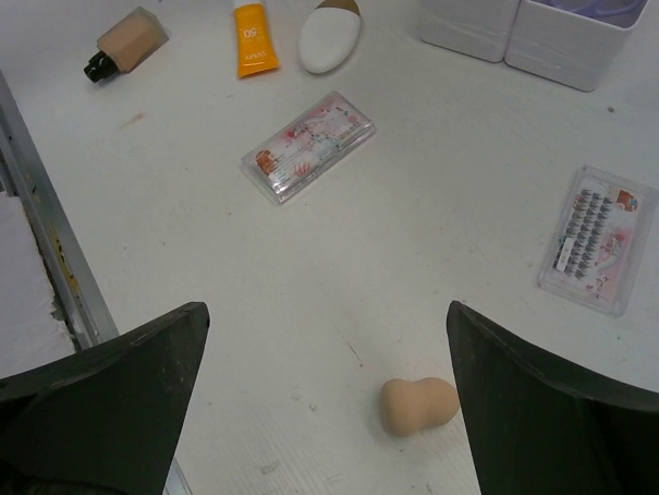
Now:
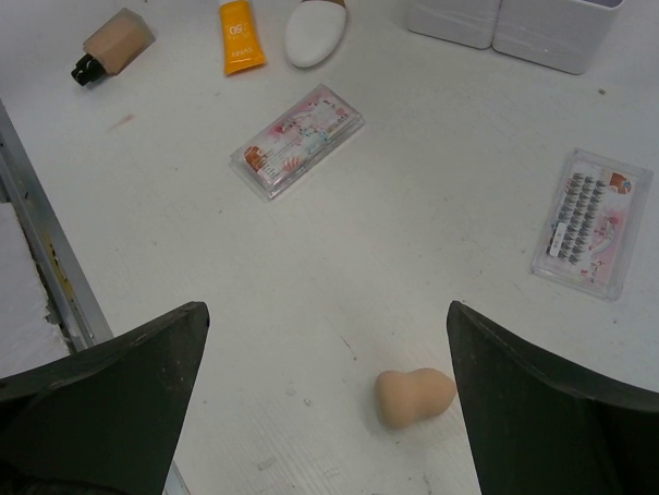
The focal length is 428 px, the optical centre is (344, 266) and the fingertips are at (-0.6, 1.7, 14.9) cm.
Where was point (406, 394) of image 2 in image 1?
[412, 402]
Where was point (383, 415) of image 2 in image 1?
[388, 423]
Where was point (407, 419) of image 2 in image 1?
[412, 427]
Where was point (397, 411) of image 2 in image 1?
[402, 419]
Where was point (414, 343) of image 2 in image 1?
[420, 352]
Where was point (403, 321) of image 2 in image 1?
[409, 329]
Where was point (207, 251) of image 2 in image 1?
[215, 252]
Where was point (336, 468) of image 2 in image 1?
[339, 474]
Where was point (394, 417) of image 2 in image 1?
[399, 425]
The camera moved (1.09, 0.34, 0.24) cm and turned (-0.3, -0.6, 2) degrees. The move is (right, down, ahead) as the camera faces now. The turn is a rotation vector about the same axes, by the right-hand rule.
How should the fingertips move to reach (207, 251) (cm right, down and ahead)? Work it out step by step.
Same point in image 1: (215, 252)
Lens distortion: small, but the point shifts too little to triangulate reliably
Depth ≈ 38.1 cm
Right of the camera = (x - centre x) * depth / focal length = (207 - 344) * 38.1 / 428 = -12.2 cm
Down from the camera = (y - centre y) * depth / focal length = (251 - 266) * 38.1 / 428 = -1.3 cm
From the fingertips = (right, down, depth) - fingertips = (-12.2, -1.3, 38.1) - (-0.6, 1.7, 14.9) = (-11.6, -3.0, 23.2) cm
Would closing now pinch that exact spot? no
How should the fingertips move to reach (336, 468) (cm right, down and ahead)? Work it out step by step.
Same point in image 1: (339, 474)
Lens distortion: small
With the camera's turn undone = (339, 474) rotated by (0.3, 0.6, -2) degrees = (351, 471)
Disparity in x = 351 - 336 = 15 px
Pixels from centre = 351 - 344 = 7 px
Depth = (focal length * move right - pixels from centre * move ahead) / disparity = (428 * 1.09 - 7 * 0.24) / 15 = (466.52 - 1.68) / 15 = 464.84 / 15 = 31.0 cm
Right of the camera = (x - centre x) * depth / focal length = (336 - 344) * 31.0 / 428 = -0.6 cm
Down from the camera = (y - centre y) * depth / focal length = (468 - 266) * 31.0 / 428 = 14.6 cm
From the fingertips = (right, down, depth) - fingertips = (-0.6, 14.6, 31.0) - (-0.6, 1.7, 14.9) = (0.0, 12.9, 16.1) cm
Would closing now pinch that exact spot? no
